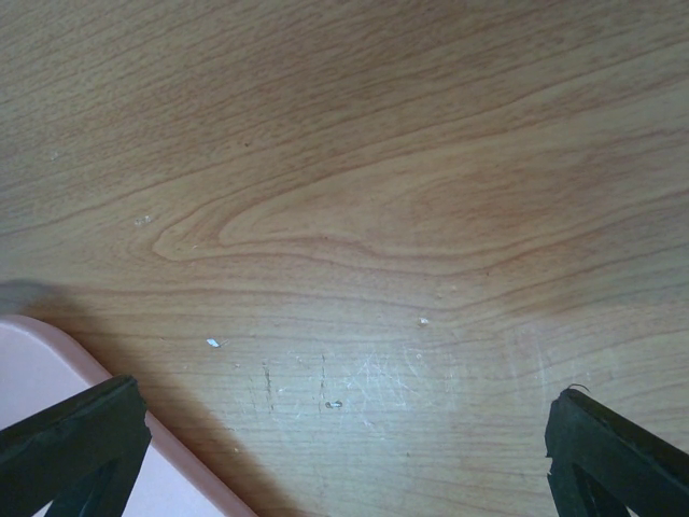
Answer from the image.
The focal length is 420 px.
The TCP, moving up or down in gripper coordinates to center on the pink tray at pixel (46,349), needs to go 23 millimetres down.
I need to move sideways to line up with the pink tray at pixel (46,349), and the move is 109 millimetres to the left.
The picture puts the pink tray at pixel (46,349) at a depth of 150 millimetres.
